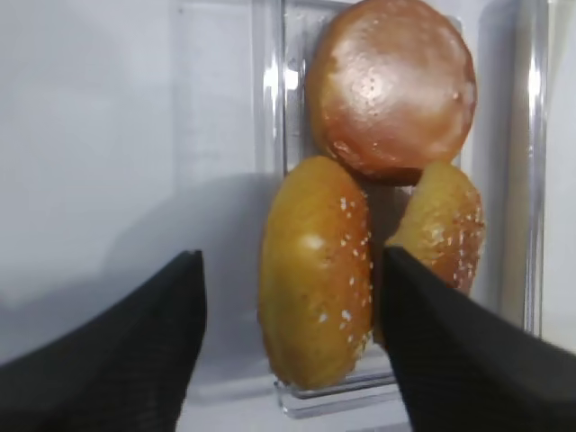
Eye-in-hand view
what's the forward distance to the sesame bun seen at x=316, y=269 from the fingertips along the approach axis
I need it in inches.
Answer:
0.8 inches
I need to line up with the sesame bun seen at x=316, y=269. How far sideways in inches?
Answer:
Right by 0.3 inches
